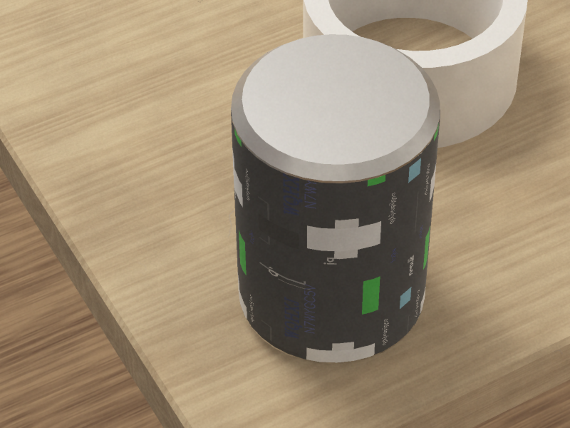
Ranking the can at pixel (333, 195) and the point at (444, 102) by depth, the farther comes out as the point at (444, 102).
Ranking the point at (241, 98) and the point at (34, 181) by depth, the farther comes out as the point at (34, 181).
Ranking the point at (432, 182) and the point at (86, 295) by depth, the farther comes out as the point at (86, 295).
Ranking the point at (268, 133) and the point at (169, 55) by depth, the farther comes out as the point at (169, 55).
